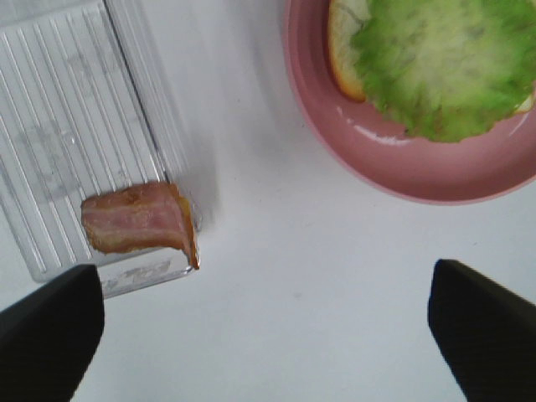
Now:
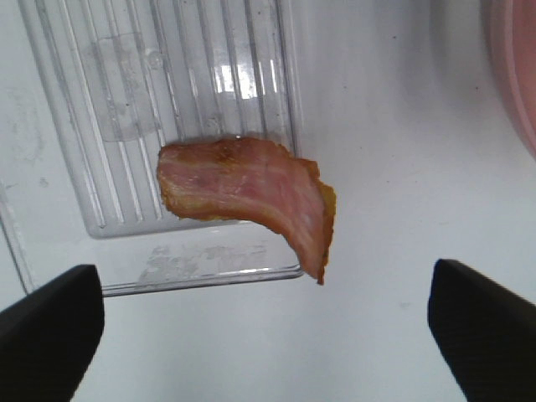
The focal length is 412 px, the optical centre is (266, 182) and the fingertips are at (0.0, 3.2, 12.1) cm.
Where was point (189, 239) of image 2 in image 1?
[113, 268]
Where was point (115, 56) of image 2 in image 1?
[39, 139]
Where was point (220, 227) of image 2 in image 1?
[137, 256]
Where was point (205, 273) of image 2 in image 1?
[123, 285]
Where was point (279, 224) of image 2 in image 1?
[179, 242]
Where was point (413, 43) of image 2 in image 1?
[252, 102]
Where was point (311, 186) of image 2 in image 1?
[174, 200]
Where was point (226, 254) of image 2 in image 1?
[140, 271]
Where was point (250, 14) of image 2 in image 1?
[135, 97]
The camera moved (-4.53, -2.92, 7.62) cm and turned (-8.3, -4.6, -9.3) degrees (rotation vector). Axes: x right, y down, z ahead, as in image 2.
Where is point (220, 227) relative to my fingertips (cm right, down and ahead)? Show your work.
Match in image 1: (137, 256)
Lens distortion: small
Without the rotation = (137, 256) rotated by (8.3, 4.6, 9.3) degrees = (169, 176)
Parallax in x = 169 - 220 = -51 px
Pixels from centre = 169 - 266 = -97 px
Depth = (focal length * move right - pixels from centre * move ahead) / parallax = (412 * (-4.53) - (-97) * 7.62) / (-51) = (-1866.36 - (-739.14)) / (-51) = -1127.22 / (-51) = 22.1 cm
Right of the camera = (x - centre x) * depth / focal length = (220 - 266) * 22.1 / 412 = -2.5 cm
Down from the camera = (y - centre y) * depth / focal length = (227 - 182) * 22.1 / 412 = 2.4 cm
Offset = (right, down, depth) - fingertips = (-2.5, 2.4, 22.1) - (0.0, 3.2, 12.1) = (-2.5, -0.8, 10.0) cm
Would the fingertips close on that exact spot? no
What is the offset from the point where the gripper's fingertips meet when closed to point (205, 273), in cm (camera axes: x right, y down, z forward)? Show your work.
Match in image 1: (123, 285)
Lens distortion: small
Without the rotation = (123, 285) rotated by (8.3, 4.6, 9.3) degrees = (152, 201)
Parallax in y = 201 - 273 = -72 px
Pixels from centre = 201 - 182 = 19 px
Depth = (focal length * move down - pixels from centre * move ahead) / parallax = (412 * (-2.92) - 19 * 7.62) / (-72) = (-1203.04 - 144.78) / (-72) = -1347.82 / (-72) = 18.7 cm
Right of the camera = (x - centre x) * depth / focal length = (205 - 266) * 18.7 / 412 = -2.8 cm
Down from the camera = (y - centre y) * depth / focal length = (273 - 182) * 18.7 / 412 = 4.1 cm
Offset = (right, down, depth) - fingertips = (-2.8, 4.1, 18.7) - (0.0, 3.2, 12.1) = (-2.8, 0.9, 6.6) cm
Would the fingertips close on that exact spot? no
